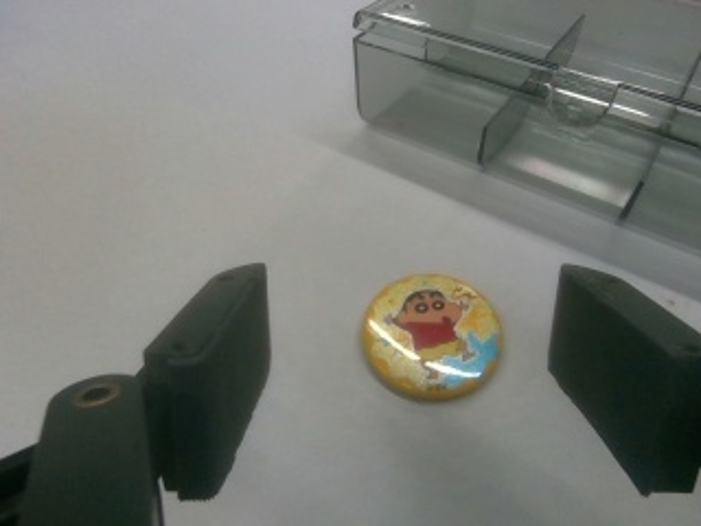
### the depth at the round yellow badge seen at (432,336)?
14.8 cm

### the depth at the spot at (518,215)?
18.9 cm

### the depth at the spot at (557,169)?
20.6 cm

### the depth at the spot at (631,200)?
17.9 cm

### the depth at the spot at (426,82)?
19.9 cm

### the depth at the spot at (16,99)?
25.0 cm

